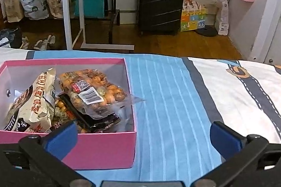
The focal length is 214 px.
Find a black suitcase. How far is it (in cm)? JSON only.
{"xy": [161, 4], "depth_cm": 161.2}
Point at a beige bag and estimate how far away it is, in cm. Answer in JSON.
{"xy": [39, 102], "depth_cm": 32.5}
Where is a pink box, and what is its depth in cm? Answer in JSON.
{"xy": [99, 153], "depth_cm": 32.3}
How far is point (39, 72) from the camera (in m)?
0.450
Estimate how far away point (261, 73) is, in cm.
63.6
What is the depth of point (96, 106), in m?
0.312
